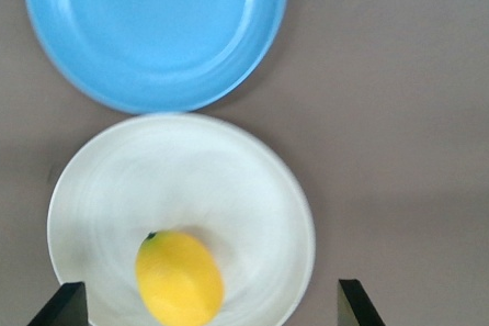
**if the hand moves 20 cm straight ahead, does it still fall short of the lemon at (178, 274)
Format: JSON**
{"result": false}

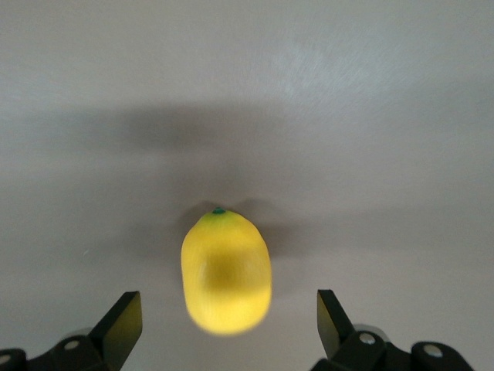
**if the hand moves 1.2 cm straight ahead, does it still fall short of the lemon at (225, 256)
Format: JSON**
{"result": true}

